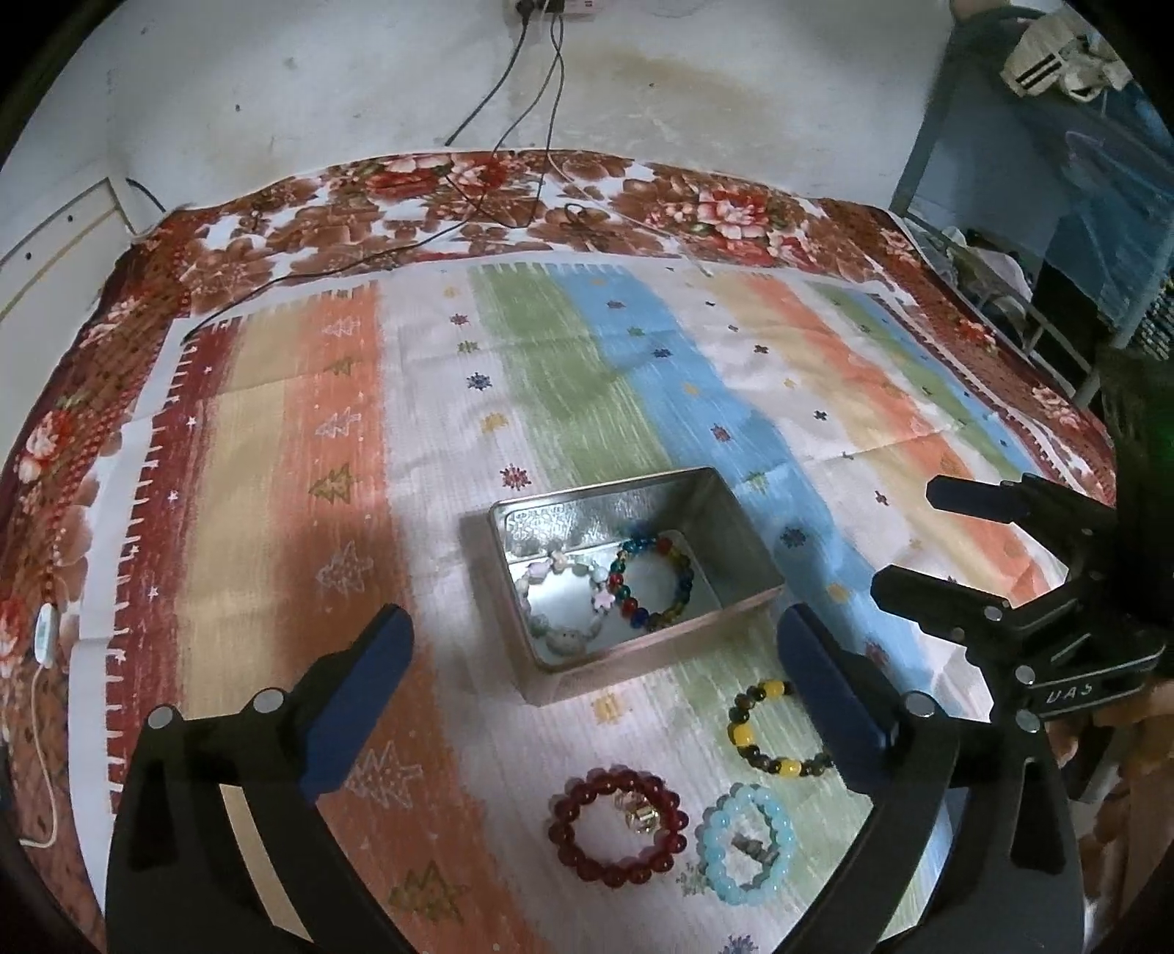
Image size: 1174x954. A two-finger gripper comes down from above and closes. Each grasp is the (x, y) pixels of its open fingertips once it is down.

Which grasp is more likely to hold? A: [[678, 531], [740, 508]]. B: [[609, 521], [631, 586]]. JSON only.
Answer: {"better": "A", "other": "too_narrow"}

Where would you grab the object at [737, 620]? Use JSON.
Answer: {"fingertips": [[649, 625], [670, 673]]}

